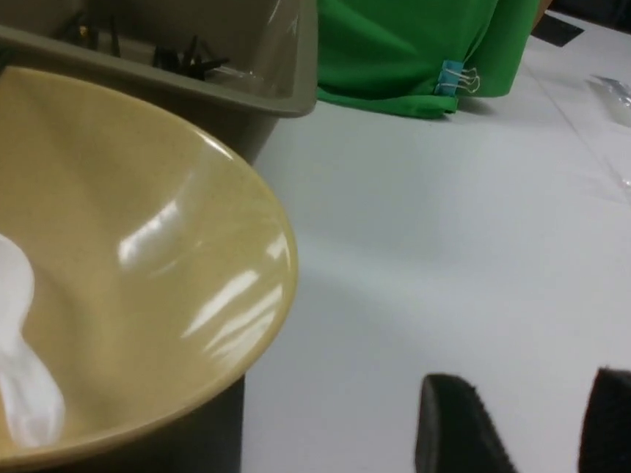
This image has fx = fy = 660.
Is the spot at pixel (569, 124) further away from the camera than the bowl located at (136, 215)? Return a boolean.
True
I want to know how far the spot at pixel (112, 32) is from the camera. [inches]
20.6 in.
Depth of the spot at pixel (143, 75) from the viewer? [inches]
12.3 in.
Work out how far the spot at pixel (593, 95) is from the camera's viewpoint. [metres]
0.730 m.
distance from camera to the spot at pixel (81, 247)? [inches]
11.5 in.
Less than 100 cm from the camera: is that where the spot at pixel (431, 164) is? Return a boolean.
True
